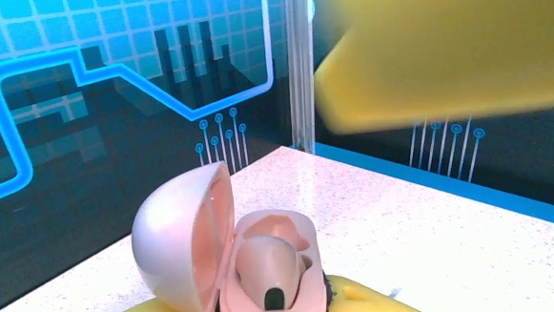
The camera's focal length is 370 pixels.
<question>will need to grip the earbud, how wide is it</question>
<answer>Somewhere near 0.5 inches.</answer>
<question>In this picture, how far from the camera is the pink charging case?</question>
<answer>Maybe 2.4 inches.</answer>
